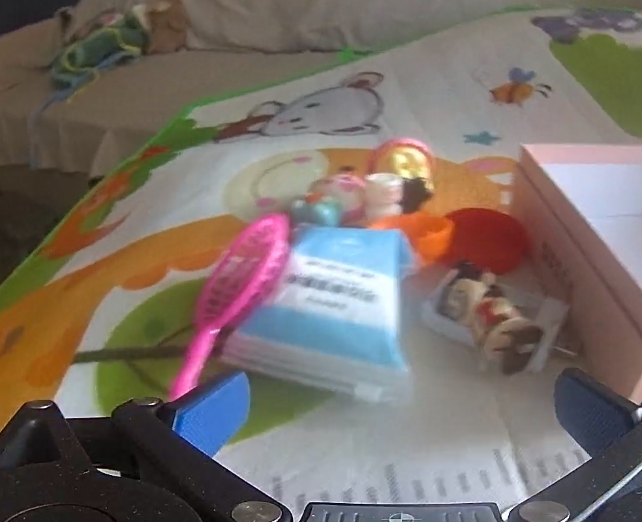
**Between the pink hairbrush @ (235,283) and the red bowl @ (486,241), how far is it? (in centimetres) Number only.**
16.9

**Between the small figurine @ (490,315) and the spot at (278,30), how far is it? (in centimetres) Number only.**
133.2

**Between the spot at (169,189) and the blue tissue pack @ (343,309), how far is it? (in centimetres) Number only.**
31.3

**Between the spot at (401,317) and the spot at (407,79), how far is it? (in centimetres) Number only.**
51.3

